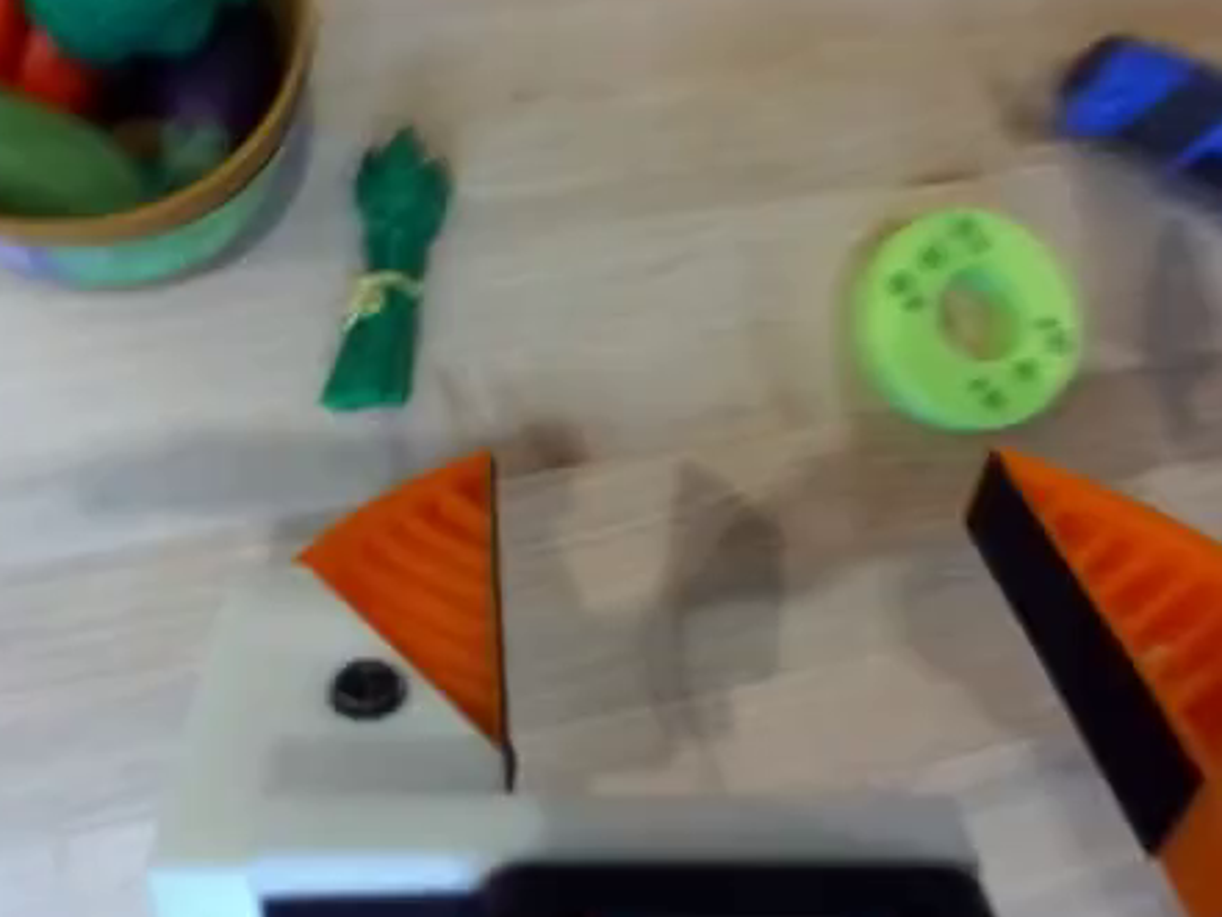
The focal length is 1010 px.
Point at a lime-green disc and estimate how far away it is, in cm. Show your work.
Pixel: (965, 383)
Edge pixels: (939, 211), (993, 429)
Size in pixels = sqrt((993 - 939)**2 + (429 - 211)**2) = 225 px
True size ~ 8.7 cm
Depth = focal length * true size / size in pixels = 1010 * 8.7 / 225 = 39.1 cm
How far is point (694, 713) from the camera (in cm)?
37.0
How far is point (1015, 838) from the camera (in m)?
0.386
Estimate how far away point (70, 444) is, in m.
0.343
